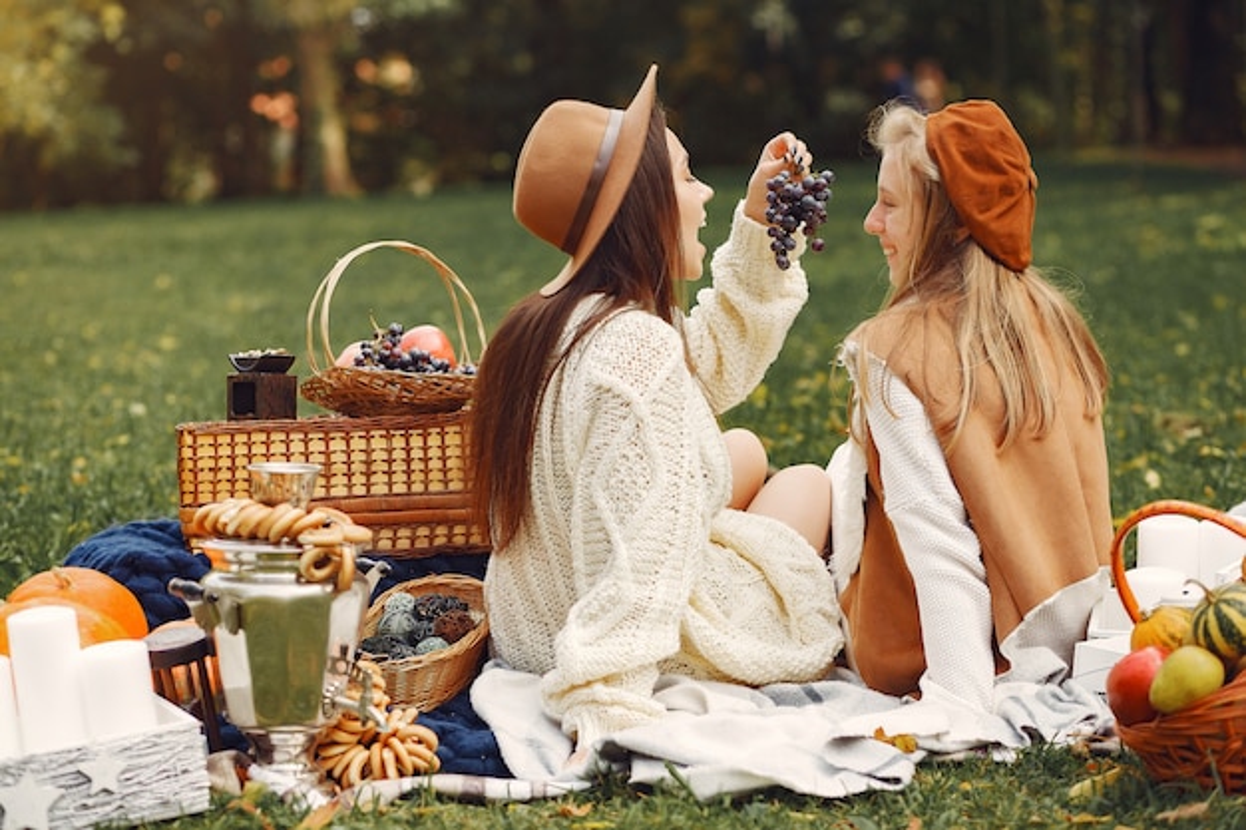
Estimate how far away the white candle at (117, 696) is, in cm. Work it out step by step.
Opposite edges: (110, 641), (124, 736)
Physical span ≈ 17.1 cm
Span in pixels = sqrt((124 - 110)^2 + (736 - 641)^2) = 96 px
Focal length ≈ 1660 px
Depth = focal length * physical span / span in pixels = 1660 * 17.1 / 96 = 295.7 cm
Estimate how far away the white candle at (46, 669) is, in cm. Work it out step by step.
Opposite edges: (40, 605), (55, 750)
Physical span ≈ 25.4 cm
Span in pixels = sqrt((55 - 40)^2 + (750 - 605)^2) = 146 px
Depth = focal length * physical span / span in pixels = 1660 * 25.4 / 146 = 288.8 cm
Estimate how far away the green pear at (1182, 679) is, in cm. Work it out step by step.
Opposite edges: (1149, 702), (1222, 662)
Physical span ≈ 14.3 cm
Span in pixels = sqrt((1222 - 1149)^2 + (702 - 662)^2) = 83 px
Depth = focal length * physical span / span in pixels = 1660 * 14.3 / 83 = 286.0 cm
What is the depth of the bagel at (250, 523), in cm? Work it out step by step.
Opposite edges: (227, 528), (266, 538)
Physical span ≈ 7.2 cm
Span in pixels = sqrt((266 - 227)^2 + (538 - 528)^2) = 40 px
Depth = focal length * physical span / span in pixels = 1660 * 7.2 / 40 = 298.8 cm
